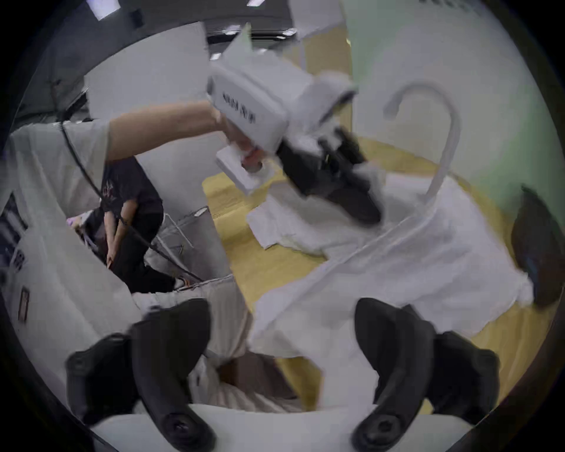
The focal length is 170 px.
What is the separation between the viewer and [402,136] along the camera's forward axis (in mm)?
529

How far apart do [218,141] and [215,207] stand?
4.369 feet

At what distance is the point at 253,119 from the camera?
123mm

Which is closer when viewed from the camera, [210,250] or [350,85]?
[350,85]

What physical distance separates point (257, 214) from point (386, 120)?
720 mm

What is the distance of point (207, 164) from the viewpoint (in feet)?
4.796

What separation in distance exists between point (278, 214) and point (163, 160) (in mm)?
1481

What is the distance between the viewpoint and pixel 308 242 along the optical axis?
255 mm

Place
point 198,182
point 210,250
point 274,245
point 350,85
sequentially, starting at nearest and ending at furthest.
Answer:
point 350,85 < point 274,245 < point 210,250 < point 198,182

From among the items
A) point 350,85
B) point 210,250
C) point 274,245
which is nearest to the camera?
point 350,85

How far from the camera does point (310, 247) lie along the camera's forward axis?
0.248 metres

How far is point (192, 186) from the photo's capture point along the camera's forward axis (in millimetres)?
1483

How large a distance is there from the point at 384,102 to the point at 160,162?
5.522 feet

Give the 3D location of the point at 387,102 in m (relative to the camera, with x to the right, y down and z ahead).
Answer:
(0.457, -0.540, 0.504)

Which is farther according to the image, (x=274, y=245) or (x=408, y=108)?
(x=408, y=108)

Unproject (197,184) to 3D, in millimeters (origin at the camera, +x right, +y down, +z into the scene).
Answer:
(-859, -417, 1505)

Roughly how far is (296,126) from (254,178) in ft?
0.467

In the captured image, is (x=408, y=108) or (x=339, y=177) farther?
(x=408, y=108)

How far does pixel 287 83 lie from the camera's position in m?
0.100

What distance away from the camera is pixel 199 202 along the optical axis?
1.623 metres

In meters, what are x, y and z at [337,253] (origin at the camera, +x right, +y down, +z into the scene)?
(0.080, 0.040, 0.235)

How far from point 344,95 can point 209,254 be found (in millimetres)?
1333

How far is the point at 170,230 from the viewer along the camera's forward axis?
1.459 m
